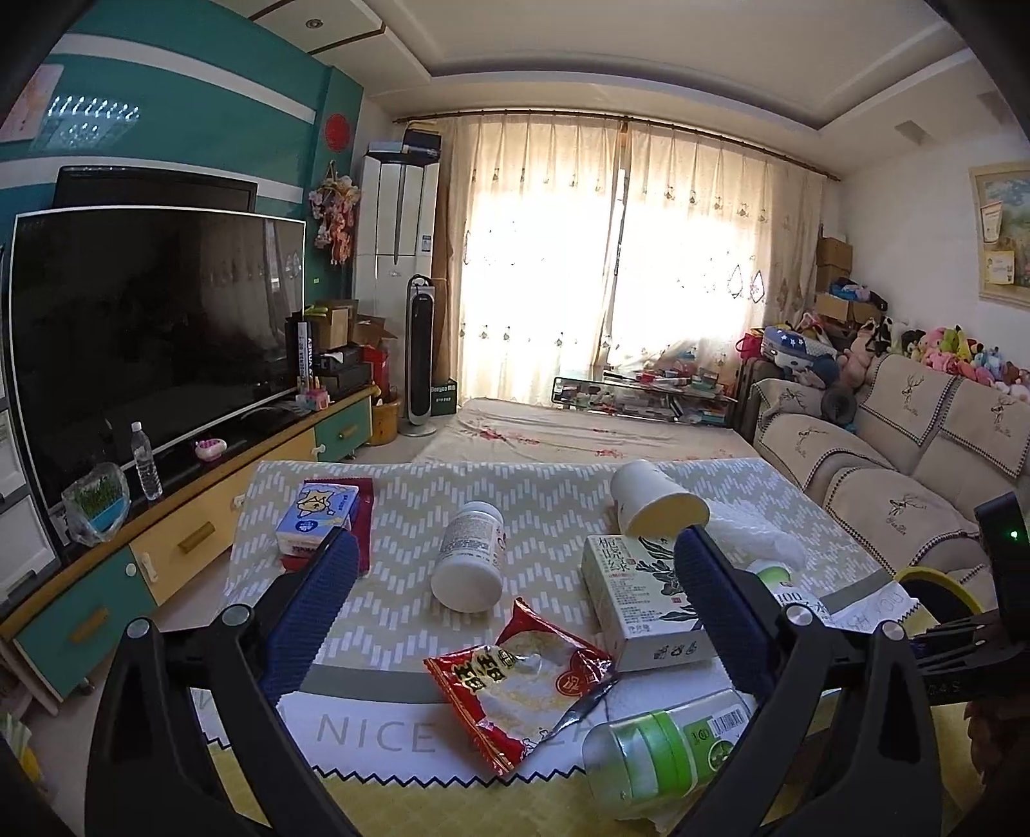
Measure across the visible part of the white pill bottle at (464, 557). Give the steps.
True span ≈ 4.2 cm
Endpoints: (438, 556), (502, 559)
Span in pixels = √((502 - 438)² + (559 - 556)²) = 64 px
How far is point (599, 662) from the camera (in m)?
0.192
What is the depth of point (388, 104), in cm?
212.8
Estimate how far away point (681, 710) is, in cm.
13.0
